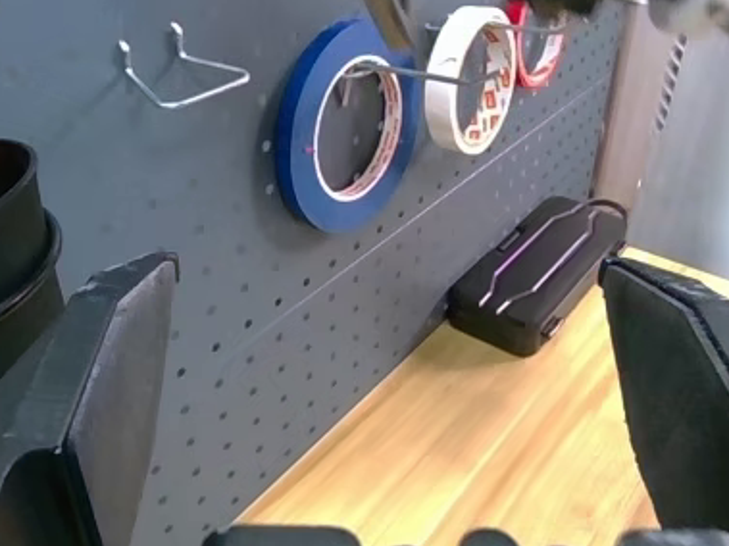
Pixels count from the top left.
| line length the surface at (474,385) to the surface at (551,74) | 265 millimeters |
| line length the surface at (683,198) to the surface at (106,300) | 1066 millimeters |
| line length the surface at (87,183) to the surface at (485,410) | 346 millimeters |
